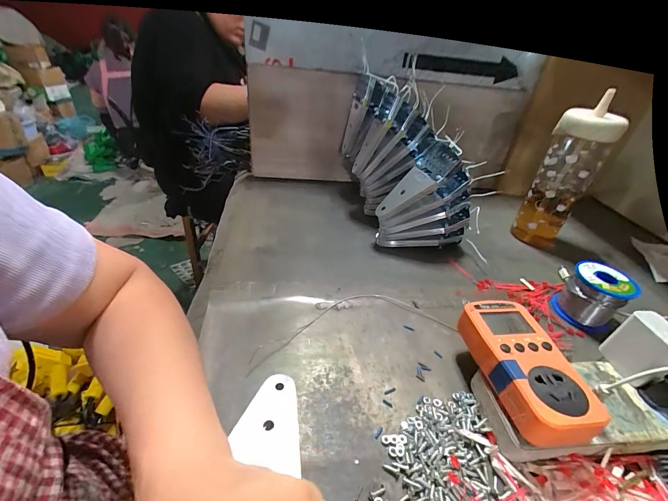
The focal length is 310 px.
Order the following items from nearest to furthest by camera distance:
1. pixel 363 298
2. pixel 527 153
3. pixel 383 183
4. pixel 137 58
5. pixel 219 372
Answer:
pixel 219 372
pixel 363 298
pixel 383 183
pixel 527 153
pixel 137 58

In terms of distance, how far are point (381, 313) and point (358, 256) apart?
0.116 meters

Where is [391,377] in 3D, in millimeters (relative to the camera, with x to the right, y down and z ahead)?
(58, 129, 316)

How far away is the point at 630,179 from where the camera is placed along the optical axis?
65.1cm

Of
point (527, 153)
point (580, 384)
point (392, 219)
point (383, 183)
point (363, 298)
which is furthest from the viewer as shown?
point (527, 153)

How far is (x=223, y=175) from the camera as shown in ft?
2.419

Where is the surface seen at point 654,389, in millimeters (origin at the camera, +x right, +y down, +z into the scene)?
(290, 126, 284)

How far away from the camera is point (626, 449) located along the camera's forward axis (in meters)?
0.261

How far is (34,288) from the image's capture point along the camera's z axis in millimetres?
190

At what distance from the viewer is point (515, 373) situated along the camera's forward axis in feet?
0.845

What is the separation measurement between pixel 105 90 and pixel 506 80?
2036mm

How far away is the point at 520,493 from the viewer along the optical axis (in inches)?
9.33

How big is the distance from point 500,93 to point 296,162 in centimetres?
39.9

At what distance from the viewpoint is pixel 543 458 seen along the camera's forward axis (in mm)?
255

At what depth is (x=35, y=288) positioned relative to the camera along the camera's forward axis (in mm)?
190

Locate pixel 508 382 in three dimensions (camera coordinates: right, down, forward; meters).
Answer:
(0.144, 0.108, 0.258)

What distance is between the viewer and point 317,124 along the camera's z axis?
62.4 cm

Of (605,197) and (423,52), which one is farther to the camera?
(605,197)

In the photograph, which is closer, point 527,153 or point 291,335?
point 291,335

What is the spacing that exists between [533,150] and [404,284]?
0.450 m

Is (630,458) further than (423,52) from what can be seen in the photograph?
No

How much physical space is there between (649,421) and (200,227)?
70.55 inches

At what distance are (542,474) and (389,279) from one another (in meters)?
0.254
